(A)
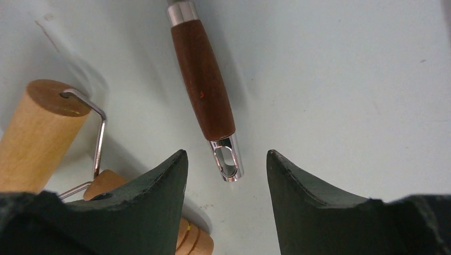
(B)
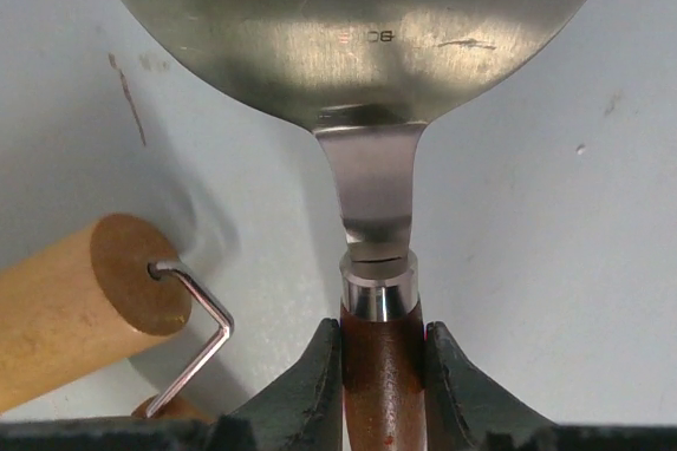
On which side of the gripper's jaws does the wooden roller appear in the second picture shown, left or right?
Left.
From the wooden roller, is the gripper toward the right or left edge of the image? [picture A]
Right.
